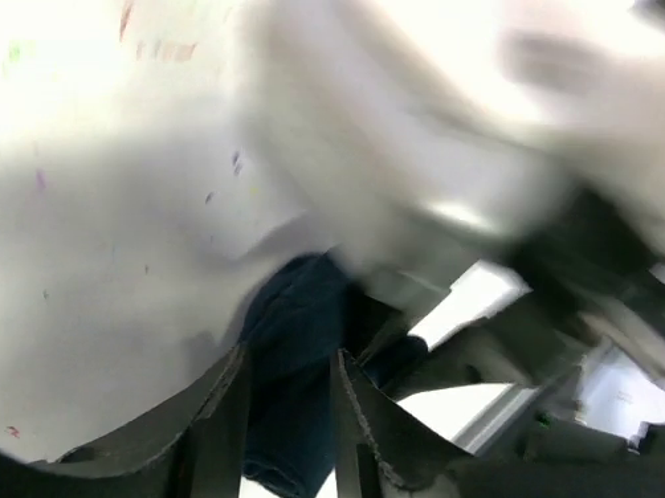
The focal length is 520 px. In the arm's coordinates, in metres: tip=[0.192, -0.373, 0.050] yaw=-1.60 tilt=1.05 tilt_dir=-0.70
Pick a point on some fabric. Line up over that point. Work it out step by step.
Fabric: pixel (298, 323)
Going straight down, the gripper lands at: (208, 338)
Gap right in the image ≈ 0.024 m
Gap up in the image ≈ 0.005 m
Image right, in the arm's axes = (cos(yaw), sin(yaw)) = (cos(-1.60), sin(-1.60)) = (-0.029, -1.000)
Image up, in the arm's axes = (-sin(yaw), cos(yaw)) = (1.000, -0.029)
Move = gap right * image right + gap up * image up = 0.024 * (-0.029, -1.000) + 0.005 * (1.000, -0.029) = (0.004, -0.024) m
Goal = tip + move = (0.192, -0.373) + (0.004, -0.024) = (0.196, -0.397) m
Length of the move = sqrt(0.004^2 + (-0.024)^2) = 0.024 m
Lined up before moving (within 0.02 m)? 0.024 >= 0.02, so no
